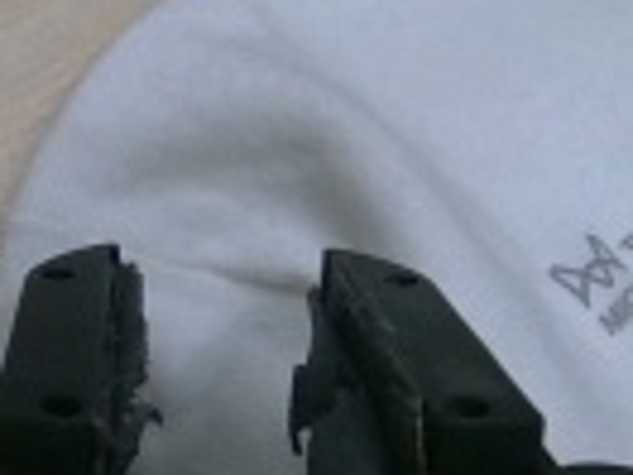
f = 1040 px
Find the distance between the sock at (462, 103) and the camera.
[1] 26 centimeters
[2] 14 centimeters
[3] 8 centimeters
Answer: [2] 14 centimeters
Find the distance between pixel (448, 419) and the camera.
[1] 4 centimeters
[2] 2 centimeters
[3] 1 centimeter
[4] 7 centimeters
Answer: [4] 7 centimeters
Find the distance between pixel (573, 146) and the camera.
[1] 29 centimeters
[2] 7 centimeters
[3] 15 centimeters
Answer: [3] 15 centimeters
Find the distance between pixel (592, 40) and the camera.
[1] 11 centimeters
[2] 22 centimeters
[3] 16 centimeters
[4] 8 centimeters
Answer: [3] 16 centimeters
Find the distance between pixel (237, 50) and the camera.
[1] 13 centimeters
[2] 25 centimeters
Answer: [1] 13 centimeters
Find the distance between pixel (40, 213) and the camera.
[1] 25 centimeters
[2] 17 centimeters
[3] 11 centimeters
[4] 38 centimeters
Answer: [3] 11 centimeters
Judging from the image, how far is the sock at (462, 103) from pixel (448, 419)?
[1] 4 centimeters
[2] 8 centimeters
Answer: [2] 8 centimeters
Estimate the distance from the camera to pixel (424, 107).
[1] 14 centimeters
[2] 31 centimeters
Answer: [1] 14 centimeters
